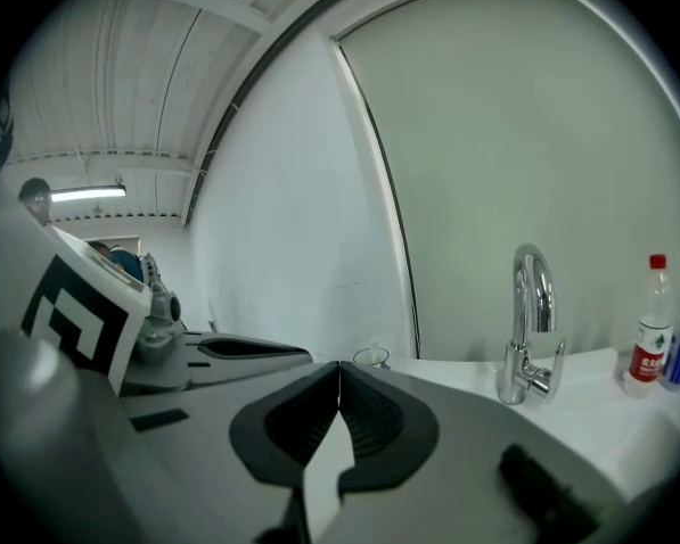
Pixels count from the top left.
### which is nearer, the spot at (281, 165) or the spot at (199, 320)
the spot at (281, 165)

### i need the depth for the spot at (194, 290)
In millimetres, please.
2512 millimetres

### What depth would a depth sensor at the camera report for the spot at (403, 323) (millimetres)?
510 millimetres

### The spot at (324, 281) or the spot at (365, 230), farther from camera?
the spot at (324, 281)

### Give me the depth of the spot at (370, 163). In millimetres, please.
491 millimetres

